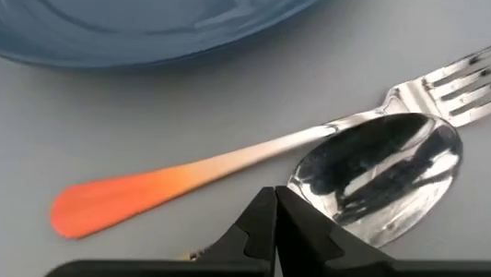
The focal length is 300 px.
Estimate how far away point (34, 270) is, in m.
0.12
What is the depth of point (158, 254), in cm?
11.4
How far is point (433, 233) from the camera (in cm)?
10.4
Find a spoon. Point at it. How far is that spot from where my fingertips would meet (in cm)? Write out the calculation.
Where the fingertips would meet: at (272, 199), depth ≈ 10.9 cm
Spoon: at (374, 177), depth ≈ 11.0 cm
Ahead = object depth - fingertip depth = 11.0 - 10.9 = 0.1 cm
Right of the fingertips ≈ 3.7 cm
Down from the fingertips ≈ -0.8 cm
Distance = √(ahead² + right² + down²) = √(0.1² + 3.7² + (-0.8)²) = 3.8 cm
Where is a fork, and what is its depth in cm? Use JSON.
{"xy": [450, 93], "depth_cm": 12.2}
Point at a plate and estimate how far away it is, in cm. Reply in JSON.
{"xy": [54, 22], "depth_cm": 14.9}
